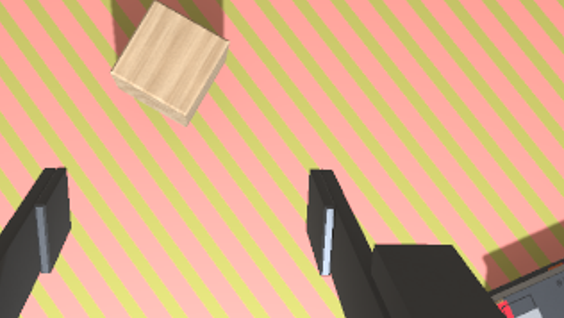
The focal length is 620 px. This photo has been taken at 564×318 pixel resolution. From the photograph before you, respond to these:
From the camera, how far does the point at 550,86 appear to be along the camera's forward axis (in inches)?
10.94

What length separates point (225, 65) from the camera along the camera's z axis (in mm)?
258

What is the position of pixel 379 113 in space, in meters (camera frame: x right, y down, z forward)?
(0.040, -0.019, 0.266)

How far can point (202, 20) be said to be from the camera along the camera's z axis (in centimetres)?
25.8

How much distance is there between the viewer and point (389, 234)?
0.262 metres

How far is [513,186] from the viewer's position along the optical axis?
0.891ft

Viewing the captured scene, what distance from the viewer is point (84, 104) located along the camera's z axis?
24.8cm

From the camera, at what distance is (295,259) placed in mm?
255

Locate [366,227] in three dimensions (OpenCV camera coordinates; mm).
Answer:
(34, 28, 261)

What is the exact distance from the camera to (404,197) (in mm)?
264
